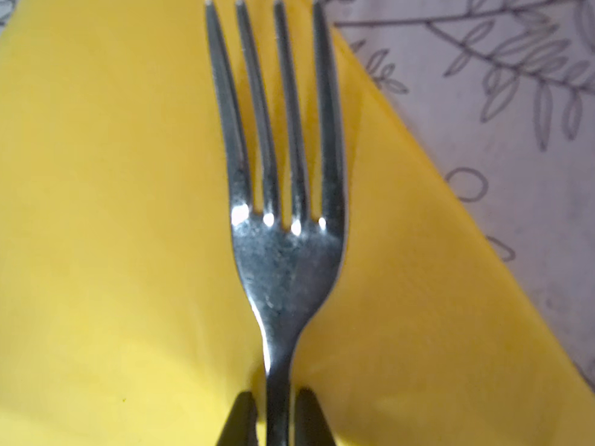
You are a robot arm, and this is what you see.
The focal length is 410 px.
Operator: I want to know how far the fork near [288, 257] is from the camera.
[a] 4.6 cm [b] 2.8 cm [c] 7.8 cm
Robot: c
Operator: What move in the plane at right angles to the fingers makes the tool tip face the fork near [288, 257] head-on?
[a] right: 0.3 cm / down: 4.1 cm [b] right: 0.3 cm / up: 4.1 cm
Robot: b
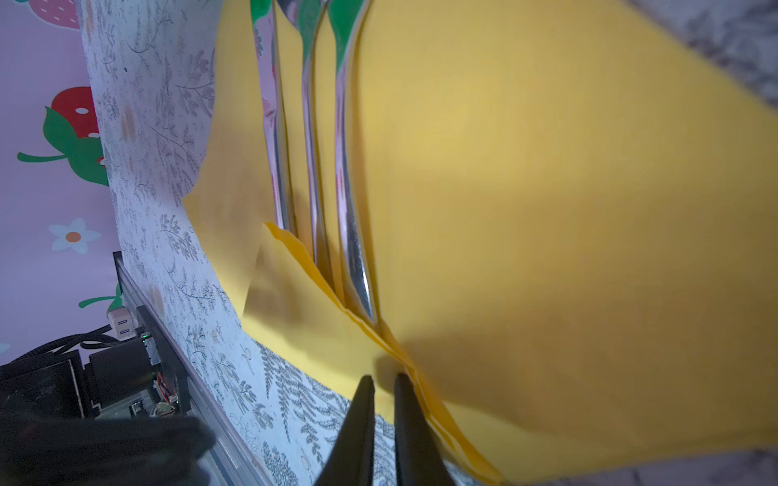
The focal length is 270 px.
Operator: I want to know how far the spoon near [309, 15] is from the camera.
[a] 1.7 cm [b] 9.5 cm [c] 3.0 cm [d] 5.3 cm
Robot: b
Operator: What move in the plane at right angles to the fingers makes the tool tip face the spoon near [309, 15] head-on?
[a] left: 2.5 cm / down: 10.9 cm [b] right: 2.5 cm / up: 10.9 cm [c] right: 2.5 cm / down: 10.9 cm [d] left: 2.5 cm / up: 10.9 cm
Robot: d
